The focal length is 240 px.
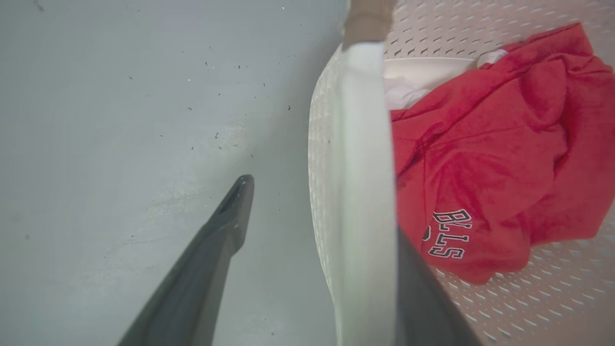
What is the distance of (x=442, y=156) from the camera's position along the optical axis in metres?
0.193

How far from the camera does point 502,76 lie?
204 mm

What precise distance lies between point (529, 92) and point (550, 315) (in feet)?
0.599

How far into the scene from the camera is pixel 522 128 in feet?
0.605

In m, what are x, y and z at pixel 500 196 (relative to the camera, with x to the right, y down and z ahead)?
(0.155, 0.025, 0.185)

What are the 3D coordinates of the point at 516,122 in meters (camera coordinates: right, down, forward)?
(0.171, -0.035, 0.186)

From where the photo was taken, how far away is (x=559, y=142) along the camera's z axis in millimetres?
180

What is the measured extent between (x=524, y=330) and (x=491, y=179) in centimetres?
11.7

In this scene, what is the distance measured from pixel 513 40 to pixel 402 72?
3.55 inches

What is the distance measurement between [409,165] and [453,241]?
7.9cm

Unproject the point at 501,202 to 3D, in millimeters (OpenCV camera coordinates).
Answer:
(157, 30, 185)

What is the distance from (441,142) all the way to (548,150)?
0.273 ft

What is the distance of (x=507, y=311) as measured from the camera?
0.604 ft

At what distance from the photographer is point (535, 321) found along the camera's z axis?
0.172 meters

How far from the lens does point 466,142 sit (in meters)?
0.191

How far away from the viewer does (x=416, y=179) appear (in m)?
0.202

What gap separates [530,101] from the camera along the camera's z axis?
18.9 centimetres

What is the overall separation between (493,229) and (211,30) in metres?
0.301
